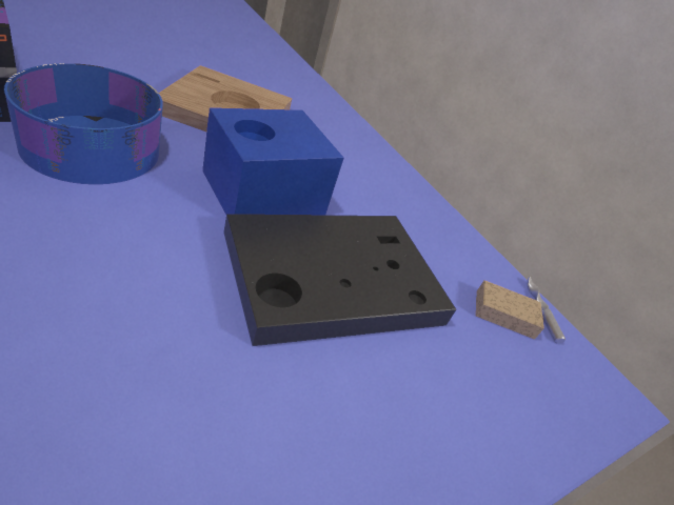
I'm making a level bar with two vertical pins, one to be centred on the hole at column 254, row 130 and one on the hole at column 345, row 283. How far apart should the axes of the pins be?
14.1 centimeters
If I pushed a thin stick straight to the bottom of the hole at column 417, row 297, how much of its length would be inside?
0.4 centimeters
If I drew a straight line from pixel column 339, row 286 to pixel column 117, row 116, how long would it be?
28.2 centimeters
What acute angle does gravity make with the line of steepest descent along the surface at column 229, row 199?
0°
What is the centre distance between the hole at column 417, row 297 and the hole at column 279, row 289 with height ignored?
10.4 centimeters
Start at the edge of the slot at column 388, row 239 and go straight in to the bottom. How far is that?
0.8 centimeters
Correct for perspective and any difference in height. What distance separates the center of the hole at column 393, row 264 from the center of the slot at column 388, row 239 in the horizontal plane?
3.1 centimeters
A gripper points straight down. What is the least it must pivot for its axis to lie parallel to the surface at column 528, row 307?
90°
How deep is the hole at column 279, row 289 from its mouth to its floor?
1.6 centimeters
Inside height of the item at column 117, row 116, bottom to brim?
4.7 centimeters
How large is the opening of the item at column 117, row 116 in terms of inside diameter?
10.8 centimeters
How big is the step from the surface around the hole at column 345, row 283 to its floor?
0.3 centimeters
